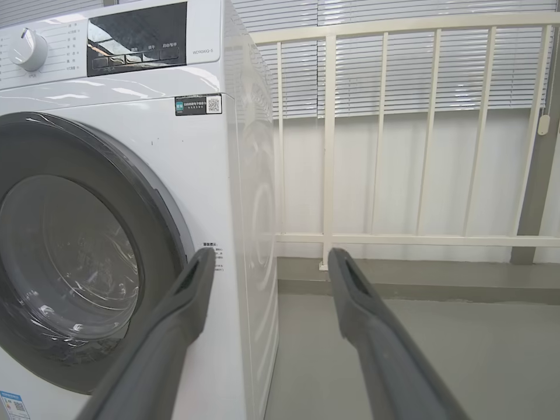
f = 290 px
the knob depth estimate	15.5 in
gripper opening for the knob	2.0 in
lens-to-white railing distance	49.0 in
